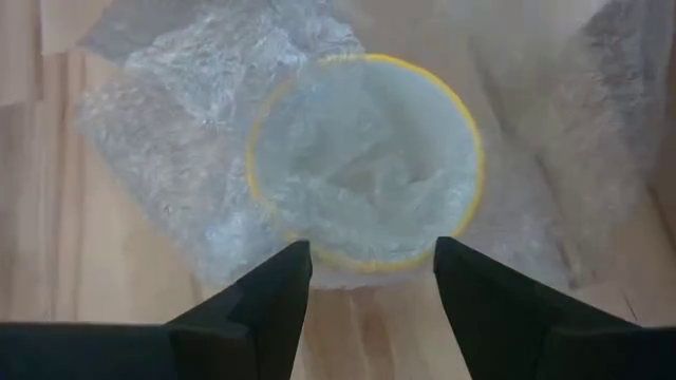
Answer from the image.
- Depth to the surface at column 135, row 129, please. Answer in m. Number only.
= 0.221
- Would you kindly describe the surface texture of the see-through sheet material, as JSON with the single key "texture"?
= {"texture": "crinkled"}
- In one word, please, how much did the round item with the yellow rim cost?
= Unknown
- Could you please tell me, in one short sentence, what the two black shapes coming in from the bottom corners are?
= They are the fingers of a gripper.
